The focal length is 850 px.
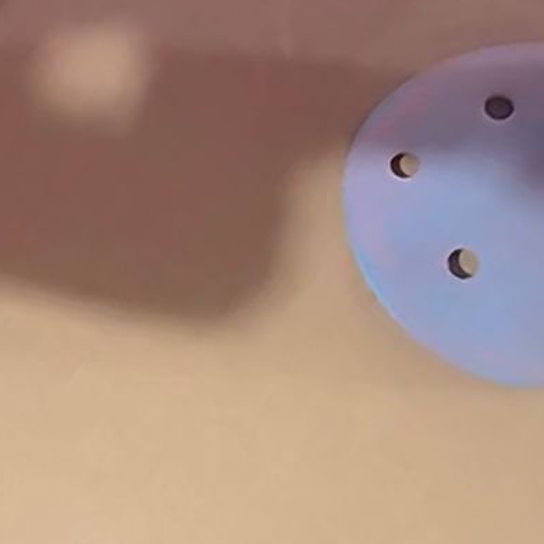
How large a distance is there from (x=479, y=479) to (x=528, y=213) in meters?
0.085

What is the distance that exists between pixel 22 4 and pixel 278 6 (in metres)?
0.092

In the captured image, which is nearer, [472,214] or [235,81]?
[472,214]

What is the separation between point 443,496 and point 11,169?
176 mm

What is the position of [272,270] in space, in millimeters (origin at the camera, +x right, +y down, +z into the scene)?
(0, -1, 275)

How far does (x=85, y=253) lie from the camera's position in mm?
281

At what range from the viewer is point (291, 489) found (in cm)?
26.0

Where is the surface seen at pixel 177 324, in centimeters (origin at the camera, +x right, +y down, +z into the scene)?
(-2.9, 1.6, 27.2)

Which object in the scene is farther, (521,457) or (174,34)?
(174,34)

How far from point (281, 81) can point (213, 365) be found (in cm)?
10.2

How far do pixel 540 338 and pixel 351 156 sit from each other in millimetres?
85

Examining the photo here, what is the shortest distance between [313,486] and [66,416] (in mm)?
78

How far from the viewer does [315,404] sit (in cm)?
26.0

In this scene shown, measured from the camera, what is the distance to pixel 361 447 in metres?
0.257

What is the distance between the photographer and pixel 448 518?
0.250 metres

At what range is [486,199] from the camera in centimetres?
27.2

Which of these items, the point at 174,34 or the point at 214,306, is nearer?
the point at 214,306

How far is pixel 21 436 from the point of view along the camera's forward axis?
267 millimetres

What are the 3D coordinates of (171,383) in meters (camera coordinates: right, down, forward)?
(-0.031, 0.034, 0.269)

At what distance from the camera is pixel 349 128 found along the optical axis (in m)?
0.287

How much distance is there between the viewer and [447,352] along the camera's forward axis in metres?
0.259
